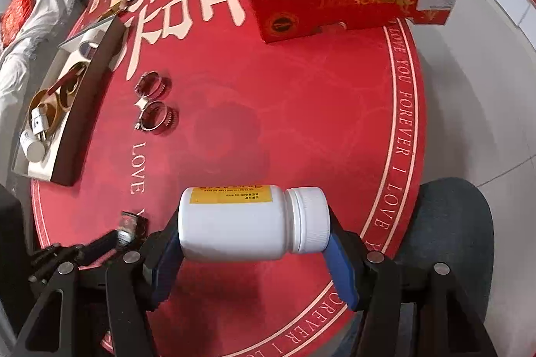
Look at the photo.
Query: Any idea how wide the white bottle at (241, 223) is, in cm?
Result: 3 centimetres
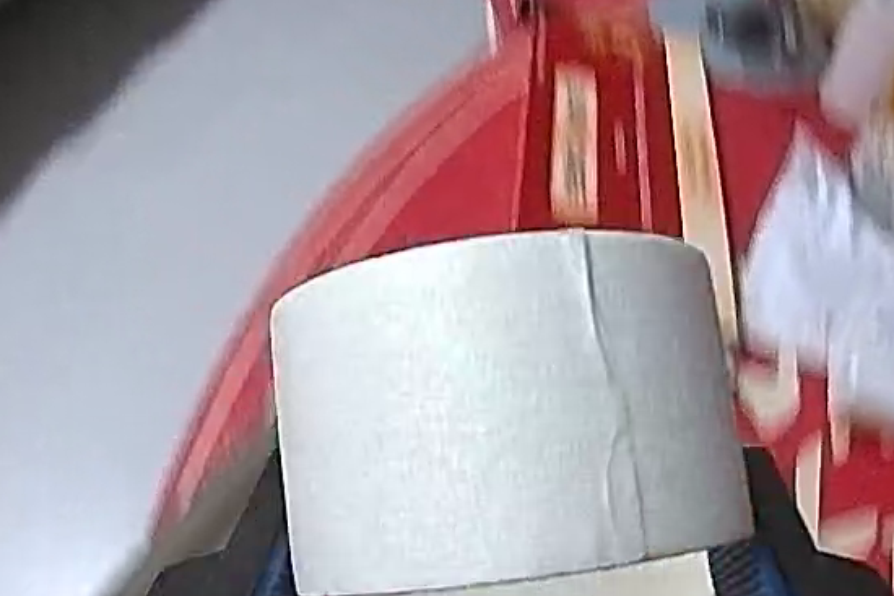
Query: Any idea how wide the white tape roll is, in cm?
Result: 3 centimetres
